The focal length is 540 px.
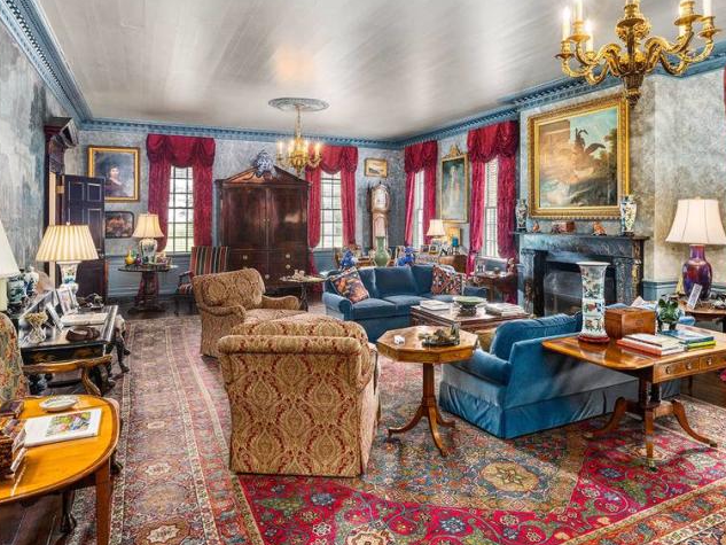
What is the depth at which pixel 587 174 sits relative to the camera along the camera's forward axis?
21.2ft

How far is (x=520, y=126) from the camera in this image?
7776 millimetres

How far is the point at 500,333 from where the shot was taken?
3647 mm

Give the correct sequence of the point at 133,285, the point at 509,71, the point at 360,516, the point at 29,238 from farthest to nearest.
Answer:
the point at 133,285
the point at 509,71
the point at 29,238
the point at 360,516

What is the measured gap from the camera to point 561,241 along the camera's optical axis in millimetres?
6836

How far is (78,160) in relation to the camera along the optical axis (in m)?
9.11

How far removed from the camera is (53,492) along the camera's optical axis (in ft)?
5.55

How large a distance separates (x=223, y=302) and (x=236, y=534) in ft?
11.6

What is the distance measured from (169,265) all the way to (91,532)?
666 centimetres

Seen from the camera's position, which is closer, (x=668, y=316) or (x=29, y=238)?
(x=668, y=316)

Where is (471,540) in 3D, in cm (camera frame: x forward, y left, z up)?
(255, -51, -125)

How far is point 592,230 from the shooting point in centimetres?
649

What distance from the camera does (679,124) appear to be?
18.5ft

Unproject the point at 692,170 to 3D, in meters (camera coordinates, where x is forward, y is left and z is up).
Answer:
(5.58, -3.55, 1.10)

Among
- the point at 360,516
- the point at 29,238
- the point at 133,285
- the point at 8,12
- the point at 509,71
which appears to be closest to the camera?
the point at 360,516

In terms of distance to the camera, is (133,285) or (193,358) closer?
(193,358)

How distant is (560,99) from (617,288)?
2566 mm

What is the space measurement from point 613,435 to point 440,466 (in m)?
1.31

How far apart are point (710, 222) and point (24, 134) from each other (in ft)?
20.8

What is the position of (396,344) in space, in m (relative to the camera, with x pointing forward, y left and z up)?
(3.51, -0.22, -0.46)

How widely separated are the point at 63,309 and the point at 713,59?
6566 mm

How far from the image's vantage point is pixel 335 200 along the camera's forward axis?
11.3m

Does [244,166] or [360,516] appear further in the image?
[244,166]
